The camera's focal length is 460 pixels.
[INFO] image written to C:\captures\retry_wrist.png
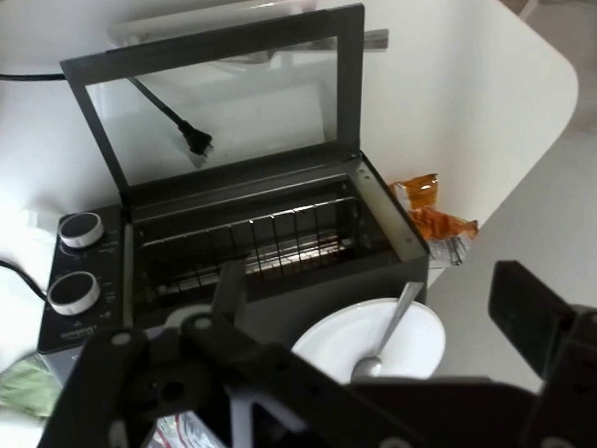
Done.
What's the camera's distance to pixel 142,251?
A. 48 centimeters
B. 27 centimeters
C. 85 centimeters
A. 48 centimeters
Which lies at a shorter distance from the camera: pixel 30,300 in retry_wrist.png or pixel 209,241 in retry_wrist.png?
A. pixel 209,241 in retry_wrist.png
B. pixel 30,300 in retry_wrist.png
A. pixel 209,241 in retry_wrist.png
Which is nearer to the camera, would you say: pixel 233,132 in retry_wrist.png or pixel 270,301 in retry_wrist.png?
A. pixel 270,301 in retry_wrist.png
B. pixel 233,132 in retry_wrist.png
A. pixel 270,301 in retry_wrist.png
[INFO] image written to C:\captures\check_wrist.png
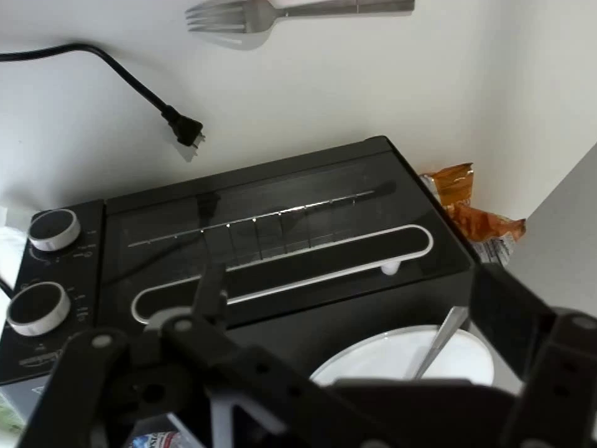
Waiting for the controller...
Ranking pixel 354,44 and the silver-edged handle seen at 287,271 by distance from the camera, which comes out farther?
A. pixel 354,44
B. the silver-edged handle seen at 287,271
A. pixel 354,44
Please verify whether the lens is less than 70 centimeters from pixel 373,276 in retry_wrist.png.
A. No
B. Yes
B. Yes
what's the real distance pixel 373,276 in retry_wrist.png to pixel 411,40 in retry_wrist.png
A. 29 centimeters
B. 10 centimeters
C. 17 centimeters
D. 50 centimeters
A. 29 centimeters
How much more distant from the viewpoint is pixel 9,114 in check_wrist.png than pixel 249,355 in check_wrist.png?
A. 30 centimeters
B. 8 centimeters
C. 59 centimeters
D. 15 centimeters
A. 30 centimeters
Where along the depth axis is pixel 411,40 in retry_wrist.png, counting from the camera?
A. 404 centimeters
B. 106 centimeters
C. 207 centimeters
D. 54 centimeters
D. 54 centimeters
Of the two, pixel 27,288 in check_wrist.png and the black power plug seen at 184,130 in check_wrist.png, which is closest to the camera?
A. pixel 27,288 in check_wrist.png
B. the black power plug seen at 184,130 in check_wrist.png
A. pixel 27,288 in check_wrist.png
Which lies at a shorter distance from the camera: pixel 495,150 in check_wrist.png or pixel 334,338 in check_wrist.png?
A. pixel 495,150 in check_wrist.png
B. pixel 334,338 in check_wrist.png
B. pixel 334,338 in check_wrist.png
